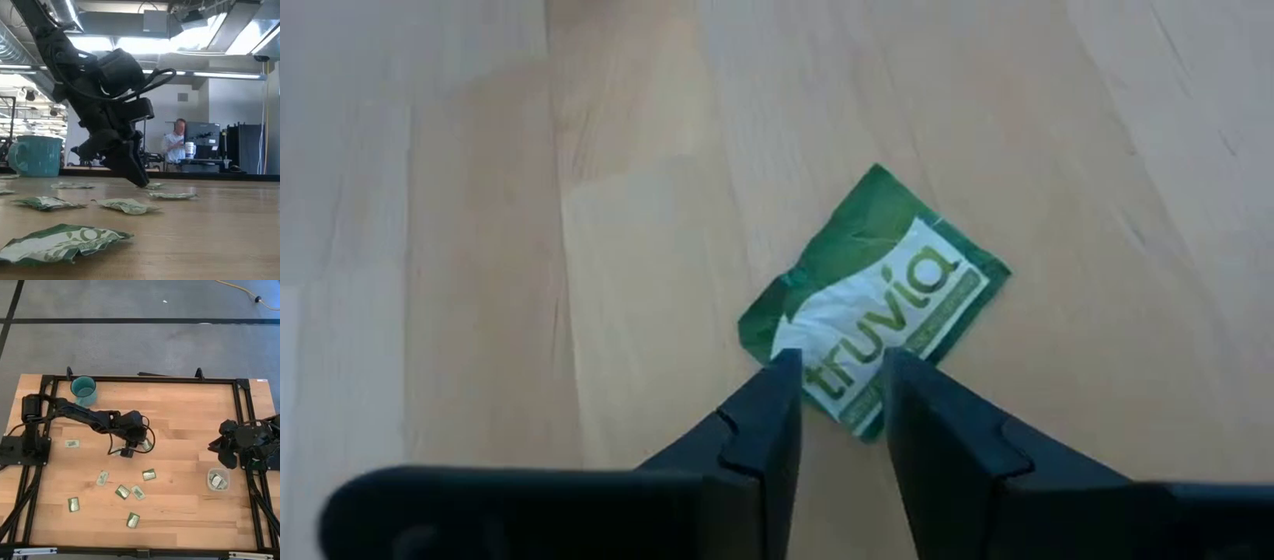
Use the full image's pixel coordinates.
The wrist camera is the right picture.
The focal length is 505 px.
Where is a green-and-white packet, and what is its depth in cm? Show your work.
Position in the image: (878, 318)
Endpoints: (805, 249), (939, 360)
Size in the image = sqrt((939 - 805)^2 + (360 - 249)^2) = 174 px
True size: about 3.6 cm
Depth = focal length * true size / size in the image = 505 * 3.6 / 174 = 10.4 cm
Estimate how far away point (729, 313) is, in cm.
10.9
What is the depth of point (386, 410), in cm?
11.7
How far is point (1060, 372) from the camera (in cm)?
9.5
